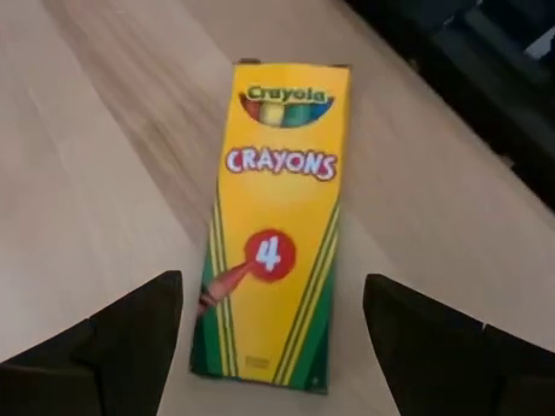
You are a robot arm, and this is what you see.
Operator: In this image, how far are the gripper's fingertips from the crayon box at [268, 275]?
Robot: 0.4 centimeters.
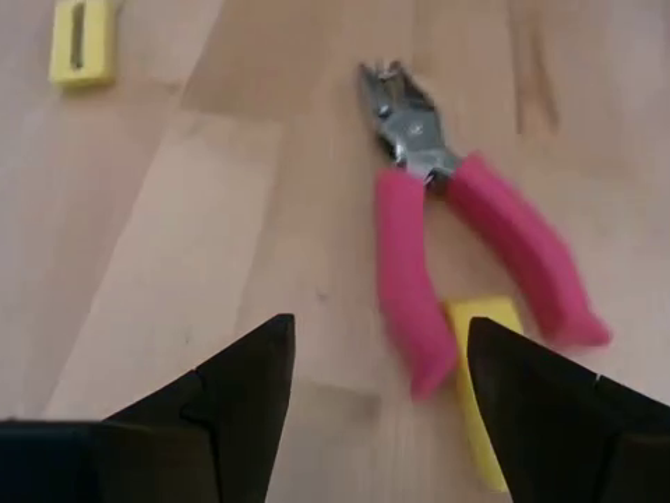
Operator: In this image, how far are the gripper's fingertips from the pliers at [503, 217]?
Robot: 7.0 centimeters.
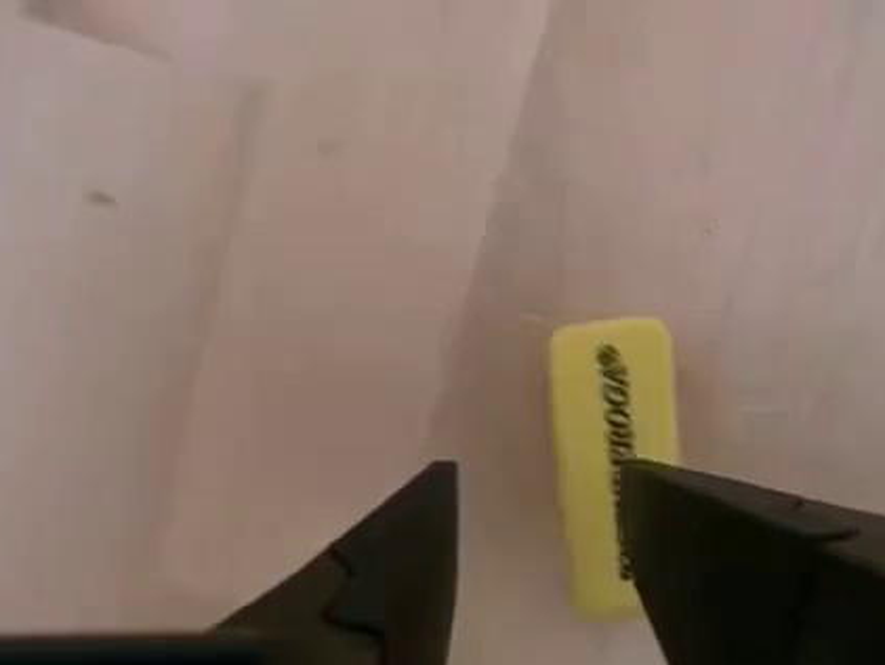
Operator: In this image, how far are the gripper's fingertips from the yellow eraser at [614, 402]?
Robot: 2.0 centimeters.
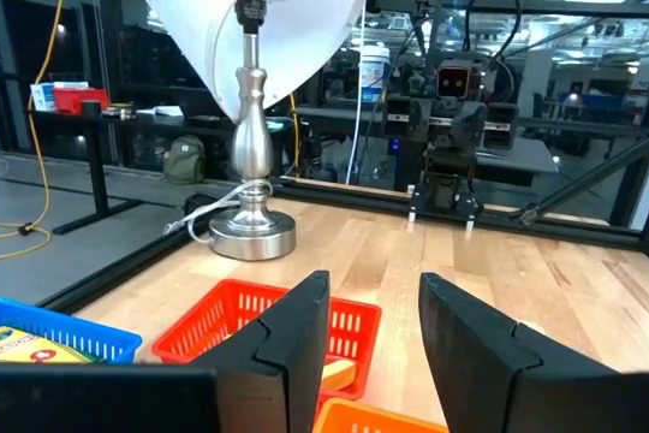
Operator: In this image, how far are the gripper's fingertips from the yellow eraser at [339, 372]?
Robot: 22.0 centimeters.
